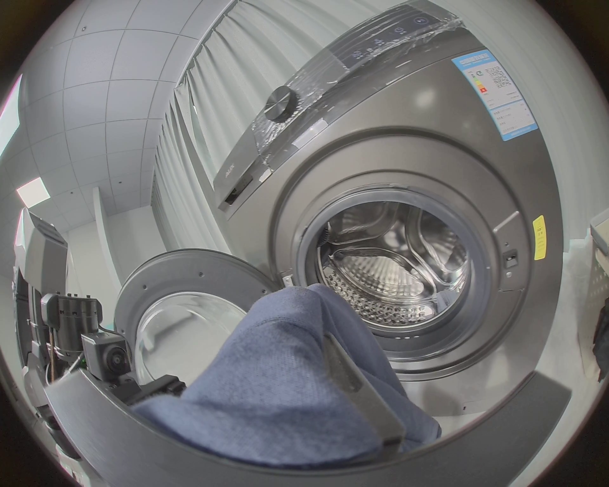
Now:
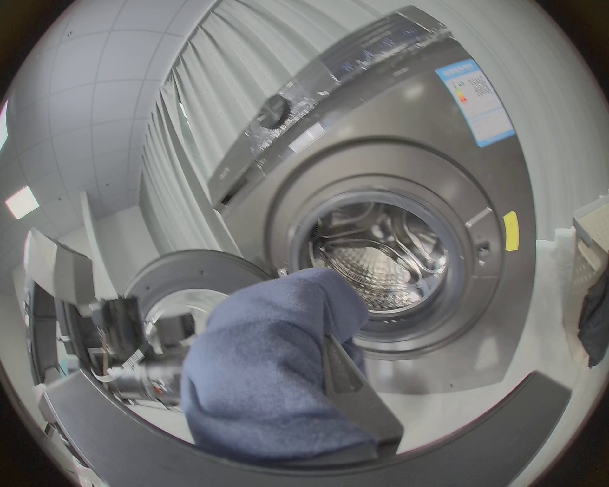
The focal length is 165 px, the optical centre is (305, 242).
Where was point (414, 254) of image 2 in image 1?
[429, 265]
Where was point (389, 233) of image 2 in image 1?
[403, 241]
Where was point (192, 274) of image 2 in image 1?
[189, 274]
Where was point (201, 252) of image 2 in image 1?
[200, 252]
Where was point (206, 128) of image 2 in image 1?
[219, 131]
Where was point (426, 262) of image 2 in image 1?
[442, 274]
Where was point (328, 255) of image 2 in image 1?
[337, 263]
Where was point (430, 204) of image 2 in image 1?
[453, 204]
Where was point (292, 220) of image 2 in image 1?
[299, 222]
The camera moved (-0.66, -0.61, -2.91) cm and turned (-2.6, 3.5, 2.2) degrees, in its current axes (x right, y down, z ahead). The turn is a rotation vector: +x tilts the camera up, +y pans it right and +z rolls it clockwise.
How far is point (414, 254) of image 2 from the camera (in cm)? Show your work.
In image 1: (429, 265)
Lens distortion: too large to triangulate
Depth ≈ 47.6 cm
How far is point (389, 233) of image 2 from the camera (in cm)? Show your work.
In image 1: (403, 241)
Lens distortion: too large to triangulate
Depth ≈ 49.1 cm
